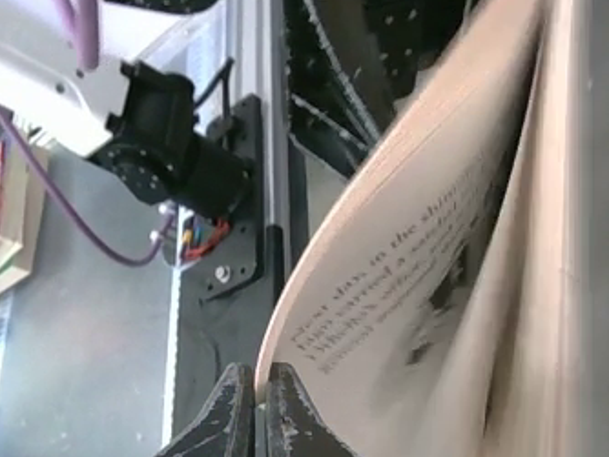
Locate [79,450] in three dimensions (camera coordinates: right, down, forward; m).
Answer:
(-0.215, 0.212, 0.661)

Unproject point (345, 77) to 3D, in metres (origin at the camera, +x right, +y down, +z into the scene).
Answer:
(0.014, -0.052, 0.251)

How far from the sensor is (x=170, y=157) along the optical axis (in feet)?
1.799

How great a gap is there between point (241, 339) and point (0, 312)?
0.498m

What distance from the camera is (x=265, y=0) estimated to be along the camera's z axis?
0.744 m

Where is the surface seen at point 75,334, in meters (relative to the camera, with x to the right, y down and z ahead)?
(-0.246, 0.114, 0.753)

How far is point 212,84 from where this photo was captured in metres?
0.721

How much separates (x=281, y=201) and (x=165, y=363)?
17.6 centimetres

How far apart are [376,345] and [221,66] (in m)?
0.613

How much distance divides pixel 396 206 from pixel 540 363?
58 mm

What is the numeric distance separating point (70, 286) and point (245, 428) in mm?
745

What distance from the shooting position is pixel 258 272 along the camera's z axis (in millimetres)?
574

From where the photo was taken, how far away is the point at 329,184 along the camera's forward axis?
0.570 metres

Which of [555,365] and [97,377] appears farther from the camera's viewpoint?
[97,377]

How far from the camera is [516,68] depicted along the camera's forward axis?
172 millimetres

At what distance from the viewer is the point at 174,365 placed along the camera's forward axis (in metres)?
0.609

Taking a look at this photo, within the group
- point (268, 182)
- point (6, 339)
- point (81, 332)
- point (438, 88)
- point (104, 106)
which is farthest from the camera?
point (6, 339)

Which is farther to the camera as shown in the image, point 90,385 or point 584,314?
point 90,385

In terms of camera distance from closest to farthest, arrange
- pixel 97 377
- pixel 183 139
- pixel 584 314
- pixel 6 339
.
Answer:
pixel 584 314 < pixel 183 139 < pixel 97 377 < pixel 6 339

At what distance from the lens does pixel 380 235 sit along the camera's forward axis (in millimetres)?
165

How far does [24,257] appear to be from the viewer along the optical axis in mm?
885

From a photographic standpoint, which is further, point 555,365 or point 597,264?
point 597,264

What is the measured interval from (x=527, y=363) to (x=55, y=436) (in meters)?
0.629
